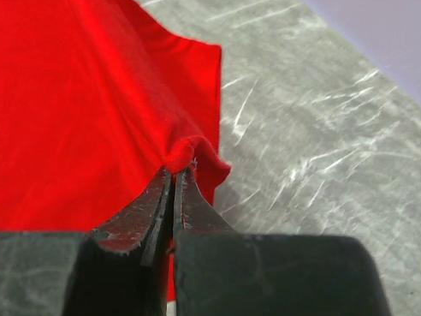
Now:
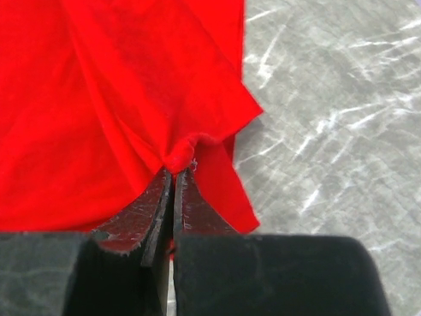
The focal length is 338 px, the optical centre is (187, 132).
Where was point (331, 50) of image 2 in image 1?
[295, 107]
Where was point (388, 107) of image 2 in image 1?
[354, 151]
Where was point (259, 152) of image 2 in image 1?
[240, 202]
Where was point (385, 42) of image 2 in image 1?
[343, 95]
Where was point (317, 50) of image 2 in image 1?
[282, 107]
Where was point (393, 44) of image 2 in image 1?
[350, 95]
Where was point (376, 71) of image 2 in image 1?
[338, 120]
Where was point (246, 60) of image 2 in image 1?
[221, 122]
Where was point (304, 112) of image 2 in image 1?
[277, 163]
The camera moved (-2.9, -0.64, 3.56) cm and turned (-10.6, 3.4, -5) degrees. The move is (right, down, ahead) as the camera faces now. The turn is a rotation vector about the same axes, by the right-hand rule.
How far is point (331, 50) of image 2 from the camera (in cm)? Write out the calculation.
Same point in image 1: (295, 107)
Lens distortion: small
Corrected for the turn = (295, 107) rotated by (10.6, -3.4, 5) degrees = (281, 52)
Parallax in x = 281 - 331 = -50 px
Pixels from centre = 281 - 187 = 94 px
Depth = (focal length × move right - pixels from centre × move ahead) / parallax = (338 × (-2.9) - 94 × 3.56) / (-50) = (-980.2 - 334.64) / (-50) = -1314.84 / (-50) = 26.3 cm
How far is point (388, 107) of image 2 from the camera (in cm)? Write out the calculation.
Same point in image 1: (354, 151)
Lens distortion: small
Corrected for the turn = (354, 151) rotated by (10.6, -3.4, 5) degrees = (331, 102)
Parallax in x = 331 - 388 = -57 px
Pixels from centre = 331 - 187 = 144 px
Depth = (focal length × move right - pixels from centre × move ahead) / parallax = (338 × (-2.9) - 144 × 3.56) / (-57) = (-980.2 - 512.64) / (-57) = -1492.84 / (-57) = 26.2 cm
